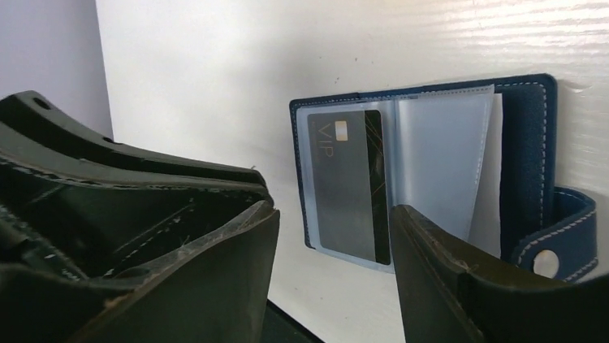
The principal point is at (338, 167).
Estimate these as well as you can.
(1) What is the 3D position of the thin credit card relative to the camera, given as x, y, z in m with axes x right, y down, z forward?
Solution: [0.005, -0.017, 0.199]
